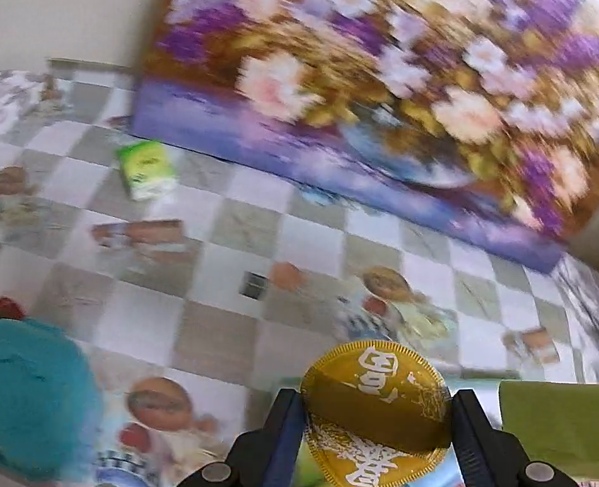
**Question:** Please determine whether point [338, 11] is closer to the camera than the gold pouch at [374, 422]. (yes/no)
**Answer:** no

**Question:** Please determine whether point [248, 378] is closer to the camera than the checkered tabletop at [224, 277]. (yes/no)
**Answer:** yes

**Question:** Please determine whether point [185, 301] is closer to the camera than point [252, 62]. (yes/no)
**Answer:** yes

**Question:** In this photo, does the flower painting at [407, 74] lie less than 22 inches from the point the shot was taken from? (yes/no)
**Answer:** yes

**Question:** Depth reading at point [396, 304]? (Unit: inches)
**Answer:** approximately 14.5 inches

